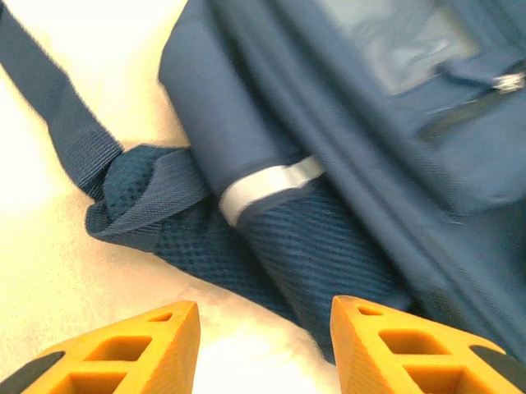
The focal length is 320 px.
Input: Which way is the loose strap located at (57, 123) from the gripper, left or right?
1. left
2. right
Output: 1
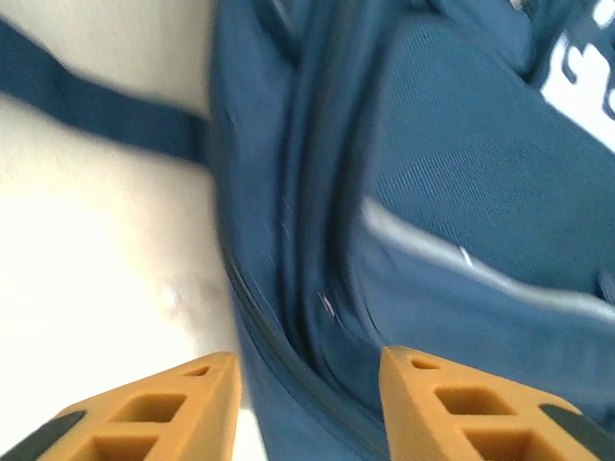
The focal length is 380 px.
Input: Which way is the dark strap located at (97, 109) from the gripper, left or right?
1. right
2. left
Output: 2
